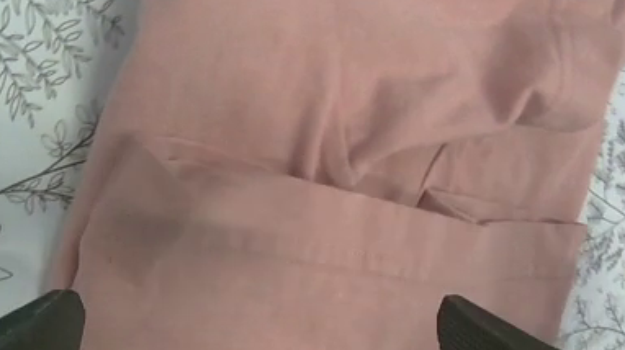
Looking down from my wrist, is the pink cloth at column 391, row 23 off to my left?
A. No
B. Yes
A

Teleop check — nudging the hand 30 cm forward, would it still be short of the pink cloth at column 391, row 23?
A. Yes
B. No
B

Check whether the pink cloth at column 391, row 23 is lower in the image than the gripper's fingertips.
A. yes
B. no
B

